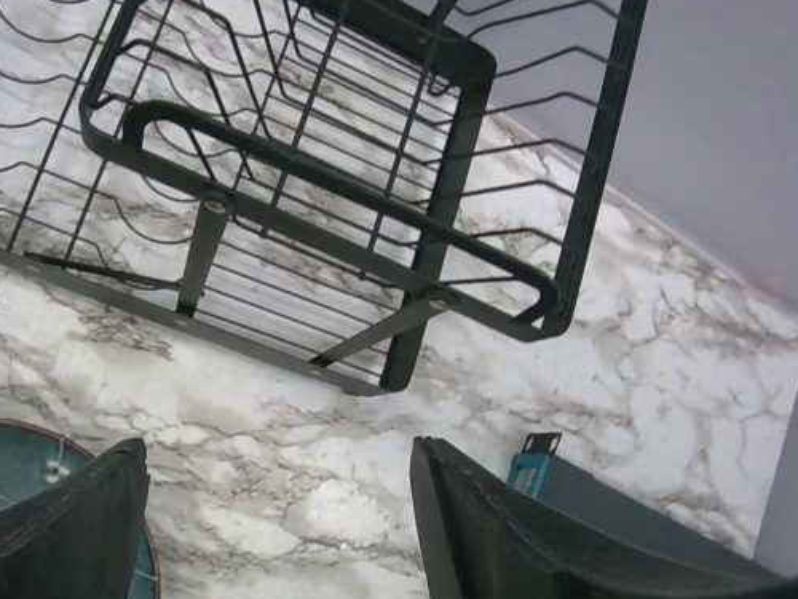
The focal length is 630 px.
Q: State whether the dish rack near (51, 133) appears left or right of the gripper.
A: left
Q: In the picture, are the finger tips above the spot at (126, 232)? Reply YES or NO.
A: NO
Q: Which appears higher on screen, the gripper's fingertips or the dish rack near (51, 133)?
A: the dish rack near (51, 133)
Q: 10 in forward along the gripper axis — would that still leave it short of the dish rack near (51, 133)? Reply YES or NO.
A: YES
